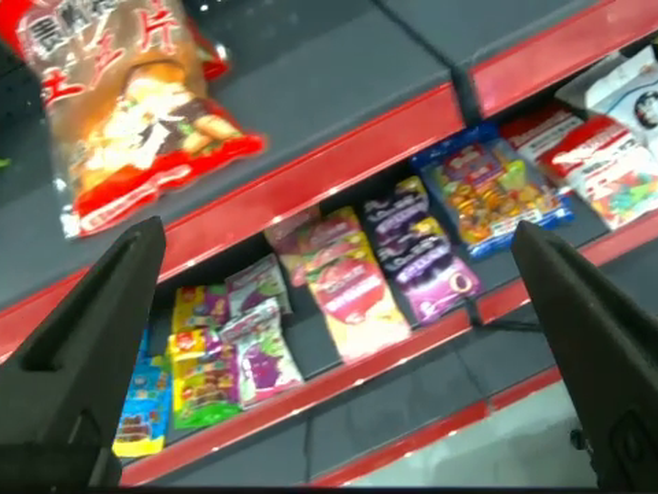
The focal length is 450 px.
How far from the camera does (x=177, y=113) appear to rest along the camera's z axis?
1.140ft

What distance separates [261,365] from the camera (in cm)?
69.5

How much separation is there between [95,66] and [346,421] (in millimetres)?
877

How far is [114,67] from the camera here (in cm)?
35.7

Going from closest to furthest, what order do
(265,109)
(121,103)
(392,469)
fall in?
(121,103) → (265,109) → (392,469)

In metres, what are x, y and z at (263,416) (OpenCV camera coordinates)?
(-0.100, 0.261, 0.690)

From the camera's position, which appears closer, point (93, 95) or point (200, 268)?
point (93, 95)

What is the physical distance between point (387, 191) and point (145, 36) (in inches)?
20.68

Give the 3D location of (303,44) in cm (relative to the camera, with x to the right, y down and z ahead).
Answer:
(-2.5, -19.6, 44.5)

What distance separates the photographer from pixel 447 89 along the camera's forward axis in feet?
1.16

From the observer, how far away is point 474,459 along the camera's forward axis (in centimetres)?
102.4

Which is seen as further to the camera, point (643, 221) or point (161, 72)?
point (643, 221)

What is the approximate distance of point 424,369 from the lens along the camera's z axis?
1038 millimetres

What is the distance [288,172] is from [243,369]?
44.3cm

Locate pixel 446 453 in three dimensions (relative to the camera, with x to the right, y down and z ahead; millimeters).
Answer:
(266, 471, 1039)

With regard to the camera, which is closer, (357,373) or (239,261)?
(357,373)

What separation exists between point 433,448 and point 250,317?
1.941ft

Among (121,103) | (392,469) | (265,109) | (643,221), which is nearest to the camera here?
(121,103)

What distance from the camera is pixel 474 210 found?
72.9 cm

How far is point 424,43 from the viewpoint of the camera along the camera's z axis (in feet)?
1.27

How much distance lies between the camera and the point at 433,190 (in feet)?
2.52

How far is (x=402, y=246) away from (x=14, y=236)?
0.54 m

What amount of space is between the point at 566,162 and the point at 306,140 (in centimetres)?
54.1
